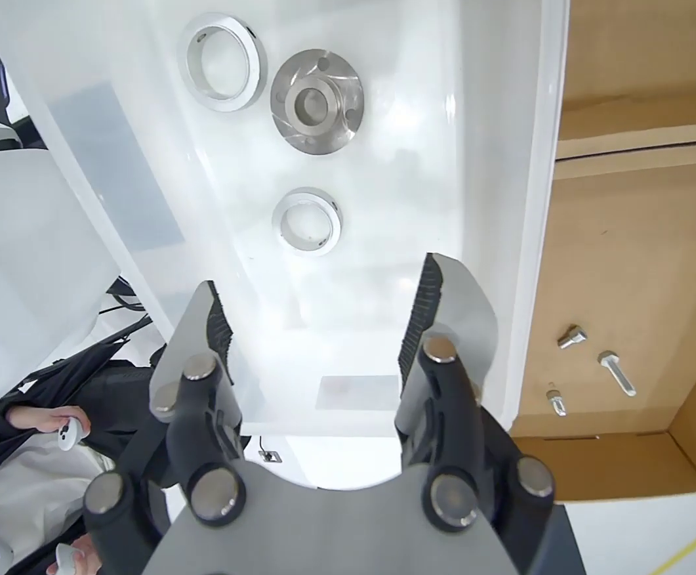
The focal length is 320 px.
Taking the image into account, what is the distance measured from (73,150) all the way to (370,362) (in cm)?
26.4

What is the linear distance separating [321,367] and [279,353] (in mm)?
75

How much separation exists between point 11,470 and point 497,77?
1100 mm

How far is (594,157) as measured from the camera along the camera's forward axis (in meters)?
0.13

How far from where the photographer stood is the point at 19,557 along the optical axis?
2.018ft

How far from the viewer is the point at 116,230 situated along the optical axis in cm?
14.5

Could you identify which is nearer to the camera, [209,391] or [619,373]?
[209,391]

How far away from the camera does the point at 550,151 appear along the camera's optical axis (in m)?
0.10

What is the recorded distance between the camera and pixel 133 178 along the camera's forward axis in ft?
0.54

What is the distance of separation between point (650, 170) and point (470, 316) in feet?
0.64

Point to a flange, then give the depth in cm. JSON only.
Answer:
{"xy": [342, 94], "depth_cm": 17.1}

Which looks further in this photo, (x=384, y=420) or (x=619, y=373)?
(x=619, y=373)

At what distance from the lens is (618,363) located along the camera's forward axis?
0.27m

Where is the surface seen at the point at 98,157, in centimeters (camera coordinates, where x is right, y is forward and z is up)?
(-11.9, 14.1, 6.1)

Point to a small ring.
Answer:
(330, 226)

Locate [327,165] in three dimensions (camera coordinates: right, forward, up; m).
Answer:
(-0.016, 0.207, 0.081)

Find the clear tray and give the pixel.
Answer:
(544, 144)

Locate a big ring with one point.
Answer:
(255,65)

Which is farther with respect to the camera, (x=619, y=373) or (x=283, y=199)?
(x=619, y=373)

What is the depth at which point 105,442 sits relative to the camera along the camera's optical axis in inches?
30.03

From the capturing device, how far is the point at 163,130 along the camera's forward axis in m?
0.20
